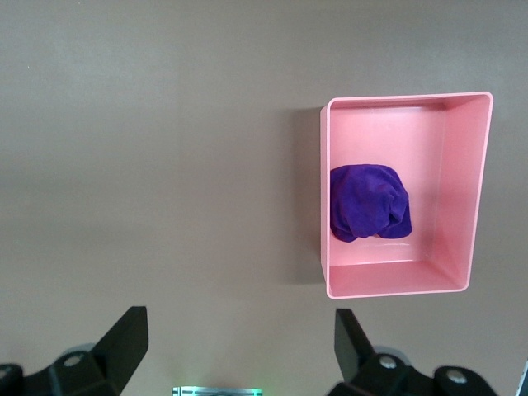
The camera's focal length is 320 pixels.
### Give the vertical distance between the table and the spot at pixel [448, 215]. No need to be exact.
31 millimetres

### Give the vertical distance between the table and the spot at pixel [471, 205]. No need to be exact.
87 millimetres

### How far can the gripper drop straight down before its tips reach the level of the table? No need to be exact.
423 millimetres

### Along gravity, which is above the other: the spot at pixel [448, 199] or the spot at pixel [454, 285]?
the spot at pixel [454, 285]

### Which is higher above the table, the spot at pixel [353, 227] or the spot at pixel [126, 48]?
the spot at pixel [353, 227]

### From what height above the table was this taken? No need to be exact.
566 millimetres

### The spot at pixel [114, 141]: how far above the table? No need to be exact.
0 millimetres

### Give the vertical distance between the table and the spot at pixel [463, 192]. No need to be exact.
65 millimetres

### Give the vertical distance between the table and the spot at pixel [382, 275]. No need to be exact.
40 millimetres

